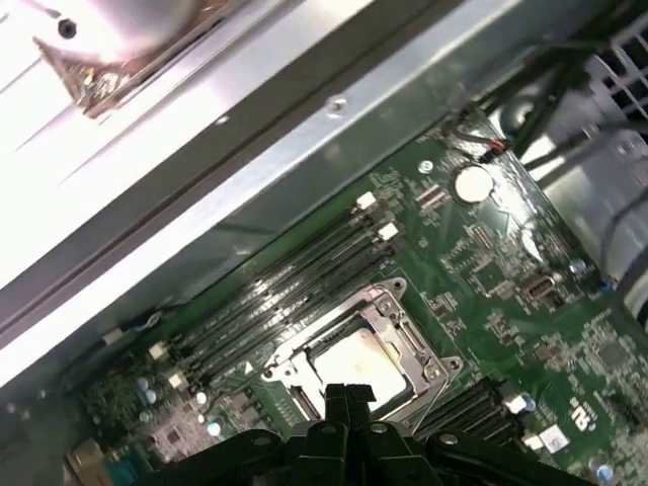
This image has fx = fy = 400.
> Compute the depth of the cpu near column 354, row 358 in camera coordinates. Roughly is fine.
0.23 m
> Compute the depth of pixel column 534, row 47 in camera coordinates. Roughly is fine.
0.22 m
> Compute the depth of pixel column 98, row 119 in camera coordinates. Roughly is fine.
0.28 m
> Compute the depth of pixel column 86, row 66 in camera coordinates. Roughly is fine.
0.27 m
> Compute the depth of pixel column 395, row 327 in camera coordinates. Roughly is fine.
0.23 m
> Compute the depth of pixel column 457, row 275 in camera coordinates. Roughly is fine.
0.23 m
